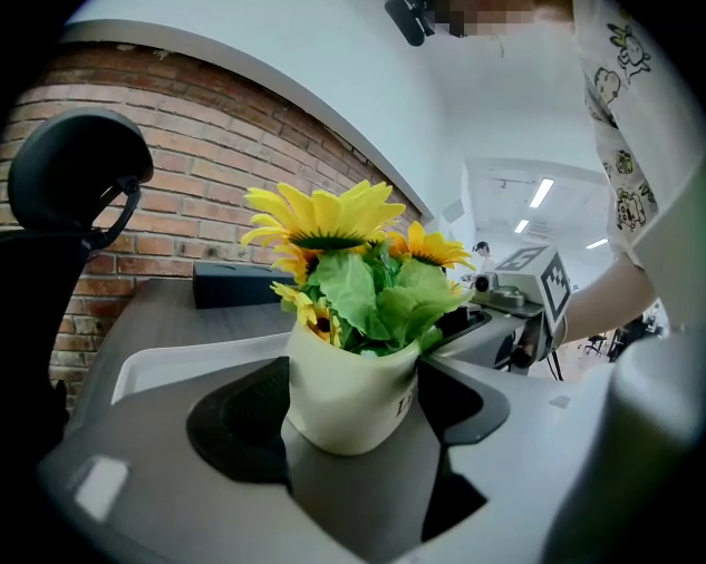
Q1. Point to the pot. (Use "unknown" if it's out of view.)
A1. (354, 388)

Q2. please estimate depth for the surface at (255, 319)
Answer in a sentence.
A2. I'd say 28.6 centimetres.

Q3. Let me know the depth of the surface at (416, 245). Answer in a sentence.
A3. Its depth is about 12.0 centimetres.

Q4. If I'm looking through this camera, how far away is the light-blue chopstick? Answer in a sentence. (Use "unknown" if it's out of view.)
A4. unknown

